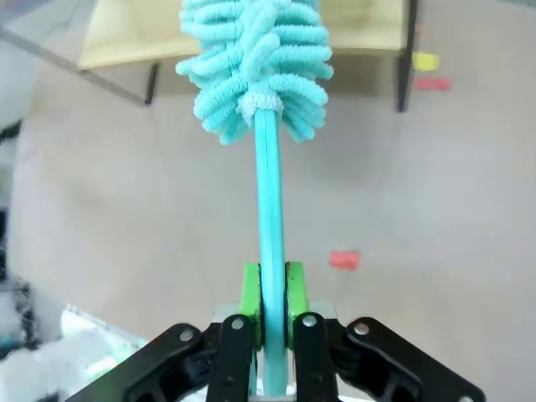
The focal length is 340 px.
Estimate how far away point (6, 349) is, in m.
1.616
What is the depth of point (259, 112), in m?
0.128
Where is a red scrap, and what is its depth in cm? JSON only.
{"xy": [341, 259], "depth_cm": 41.5}
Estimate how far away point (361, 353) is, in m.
0.090
